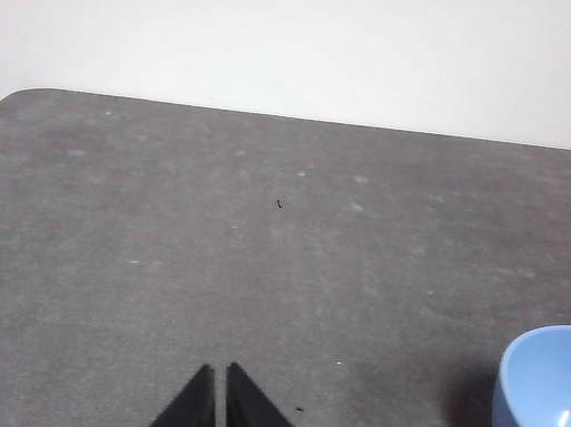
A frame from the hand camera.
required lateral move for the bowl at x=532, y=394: Right
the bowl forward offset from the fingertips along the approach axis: 11.4 cm
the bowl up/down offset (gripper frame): 8.5 cm down
